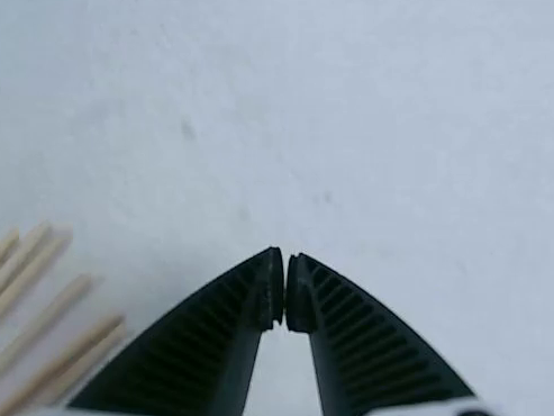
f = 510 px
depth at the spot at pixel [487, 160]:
20.9 cm
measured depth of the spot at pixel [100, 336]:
22.4 cm
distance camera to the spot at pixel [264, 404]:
20.5 cm
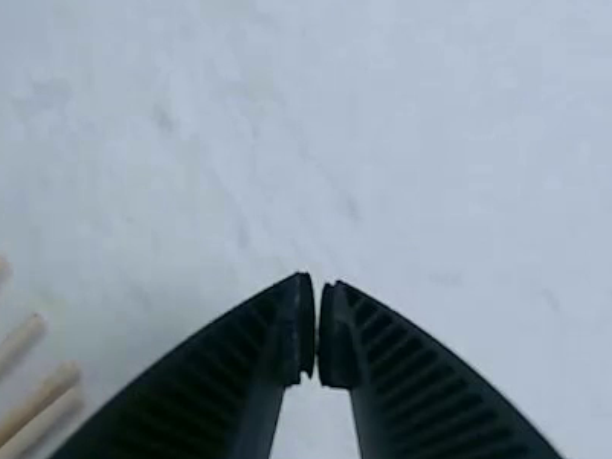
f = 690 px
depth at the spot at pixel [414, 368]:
11.0 cm
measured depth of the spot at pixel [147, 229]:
23.0 cm
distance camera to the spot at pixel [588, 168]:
20.8 cm
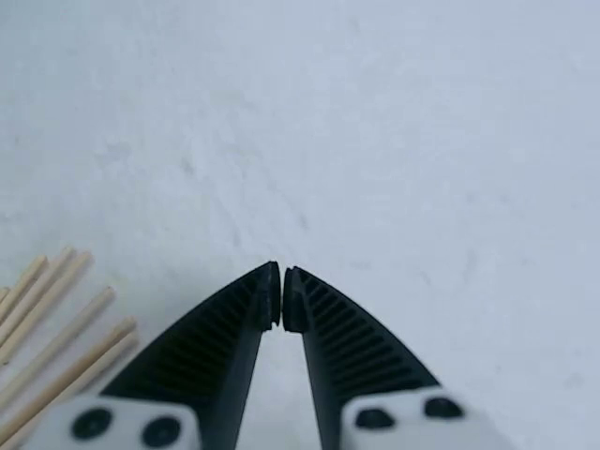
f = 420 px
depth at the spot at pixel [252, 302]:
11.7 cm
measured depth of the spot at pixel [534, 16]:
23.0 cm
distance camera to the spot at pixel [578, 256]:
20.2 cm
